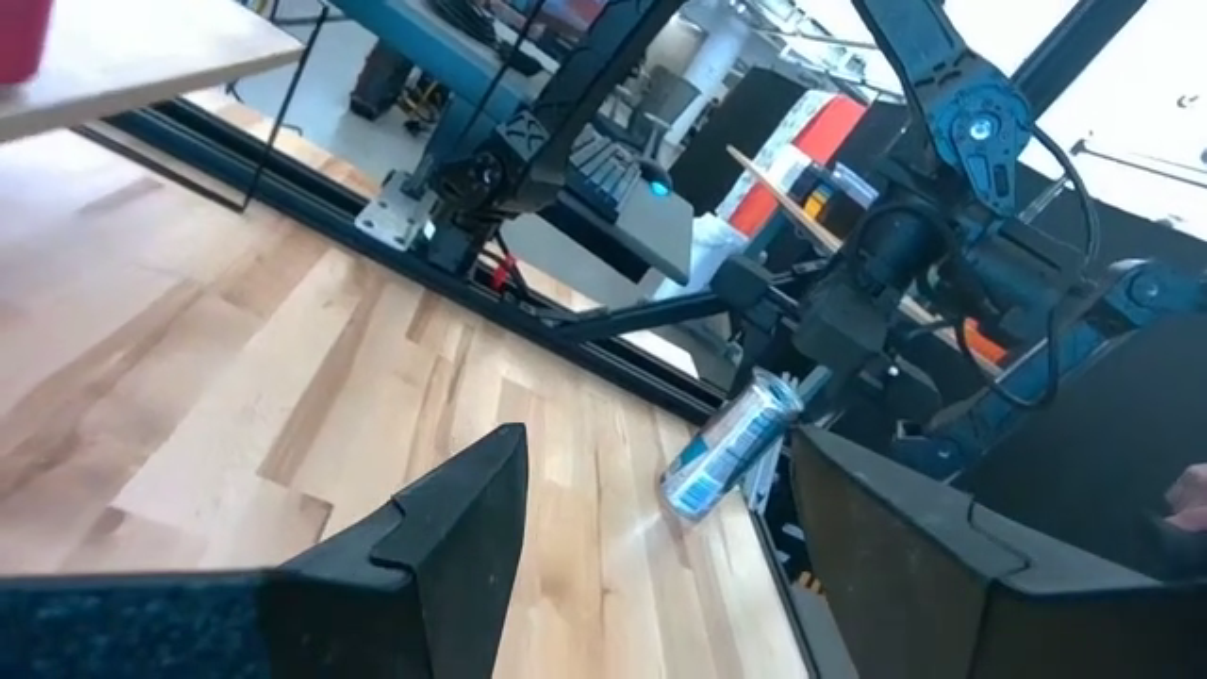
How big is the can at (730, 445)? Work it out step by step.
Real size ≈ 14.5 cm
Edge pixels: (673, 508), (788, 383)
Size in the image = √((788 - 673)² + (508 - 383)²) = 170 px
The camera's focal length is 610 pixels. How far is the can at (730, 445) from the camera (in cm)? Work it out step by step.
Distance from the camera = focal length × real size / size in the image = 610 × 14.5 / 170 = 52.0 cm
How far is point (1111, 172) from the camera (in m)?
3.401
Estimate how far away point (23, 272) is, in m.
0.331
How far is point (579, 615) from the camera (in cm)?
37.3
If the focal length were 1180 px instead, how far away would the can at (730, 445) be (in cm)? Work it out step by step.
Distance from the camera = focal length × real size / size in the image = 1180 × 14.5 / 170 = 100.6 cm
